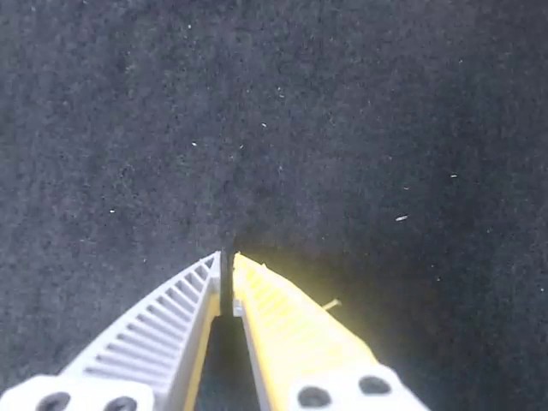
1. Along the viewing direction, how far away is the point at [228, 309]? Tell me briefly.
13.0 cm, roughly.
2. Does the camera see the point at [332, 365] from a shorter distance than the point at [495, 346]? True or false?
True.
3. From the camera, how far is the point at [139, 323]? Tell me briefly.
It's 9.1 cm away.
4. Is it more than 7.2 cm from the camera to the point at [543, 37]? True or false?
True.
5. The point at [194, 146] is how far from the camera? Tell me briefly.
13.8 cm, roughly.
